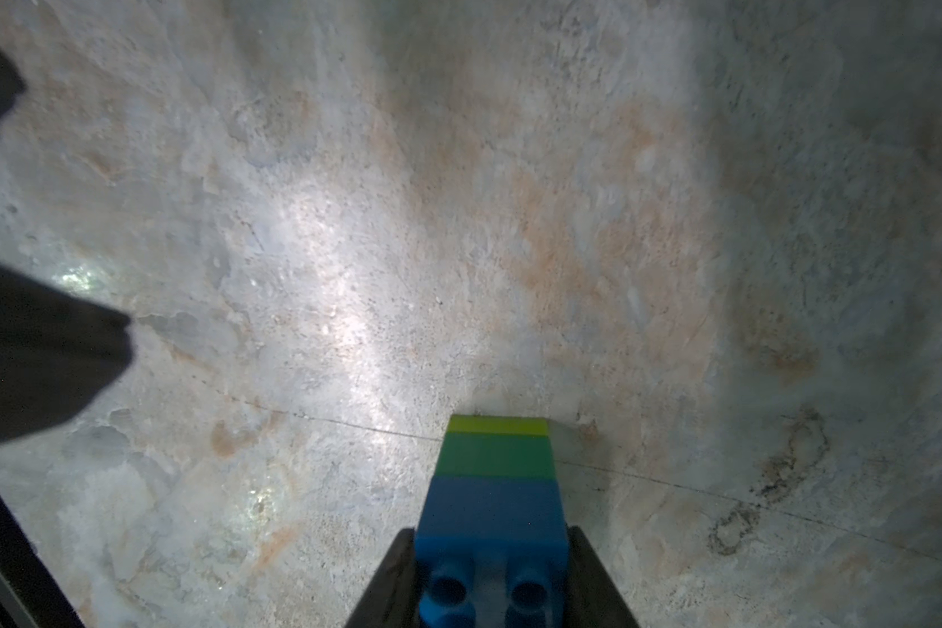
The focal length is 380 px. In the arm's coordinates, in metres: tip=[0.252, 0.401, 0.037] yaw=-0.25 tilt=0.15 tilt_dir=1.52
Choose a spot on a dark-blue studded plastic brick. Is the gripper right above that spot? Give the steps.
Dark-blue studded plastic brick: pixel (490, 505)
Where the gripper would land: (484, 549)
Error right in the image ≈ 0.002 m
Error up in the image ≈ 0.012 m
Image right, in the arm's axes = (cos(yaw), sin(yaw)) = (cos(-0.25), sin(-0.25)) = (0.969, -0.247)
Image up, in the arm's axes = (-sin(yaw), cos(yaw)) = (0.247, 0.969)
Move = error right · image right + error up · image up = 0.002 · (0.969, -0.247) + 0.012 · (0.247, 0.969) = (0.005, 0.011) m
New position = tip + move = (0.252, 0.401) + (0.005, 0.011) = (0.257, 0.412) m
Distance to move = √(0.005² + 0.011²) = 0.012 m
Lined up (within 0.02 m)? 0.012 < 0.02, so yes
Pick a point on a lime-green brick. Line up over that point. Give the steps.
Lime-green brick: pixel (496, 425)
Where the gripper would land: (484, 549)
Error right in the image ≈ 0.003 m
Error up in the image ≈ 0.016 m
Image right, in the arm's axes = (cos(yaw), sin(yaw)) = (cos(-0.25), sin(-0.25)) = (0.969, -0.247)
Image up, in the arm's axes = (-sin(yaw), cos(yaw)) = (0.247, 0.969)
Move = error right · image right + error up · image up = 0.003 · (0.969, -0.247) + 0.016 · (0.247, 0.969) = (0.007, 0.015) m
New position = tip + move = (0.252, 0.401) + (0.007, 0.015) = (0.259, 0.416) m
Distance to move = √(0.007² + 0.015²) = 0.017 m
Lined up before moving (within 0.02 m)? 0.017 < 0.02, so yes
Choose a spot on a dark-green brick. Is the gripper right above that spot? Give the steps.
Dark-green brick: pixel (496, 458)
Where the gripper would land: (484, 549)
Error right in the image ≈ 0.003 m
Error up in the image ≈ 0.013 m
Image right, in the arm's axes = (cos(yaw), sin(yaw)) = (cos(-0.25), sin(-0.25)) = (0.969, -0.247)
Image up, in the arm's axes = (-sin(yaw), cos(yaw)) = (0.247, 0.969)
Move = error right · image right + error up · image up = 0.003 · (0.969, -0.247) + 0.013 · (0.247, 0.969) = (0.006, 0.012) m
New position = tip + move = (0.252, 0.401) + (0.006, 0.012) = (0.258, 0.413) m
Distance to move = √(0.006² + 0.012²) = 0.013 m
Lined up (within 0.02 m)? 0.013 < 0.02, so yes
